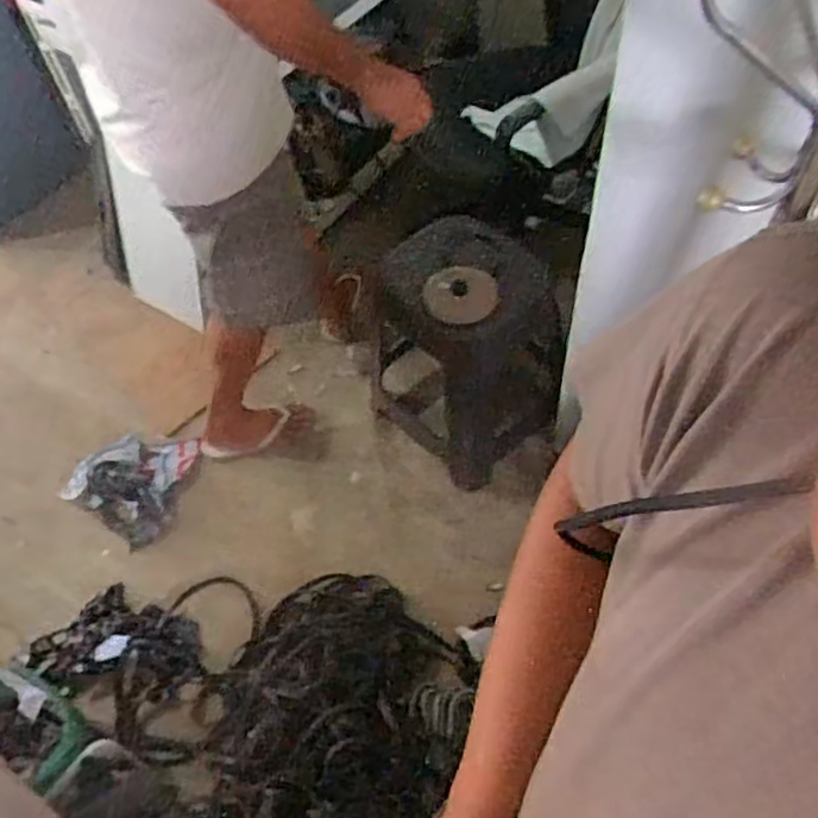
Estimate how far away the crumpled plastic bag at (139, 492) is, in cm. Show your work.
Edge pixels: (197, 439), (123, 539)
Physical span ≈ 29.1 cm
Apparent span = sqrt((197 - 123)^2 + (539 - 439)^2) = 124 px
Focal length ≈ 730 px
Depth = focal length * physical span / apparent span = 730 * 29.1 / 124 = 171.3 cm
